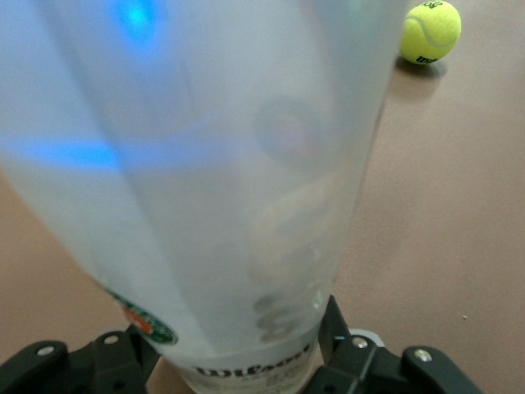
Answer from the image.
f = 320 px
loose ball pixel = x=431, y=31
